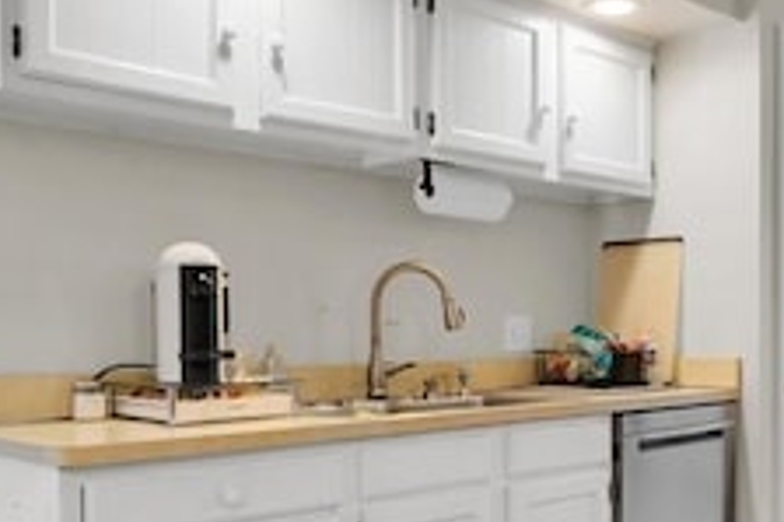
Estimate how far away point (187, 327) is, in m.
2.312
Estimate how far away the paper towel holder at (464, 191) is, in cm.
296.9
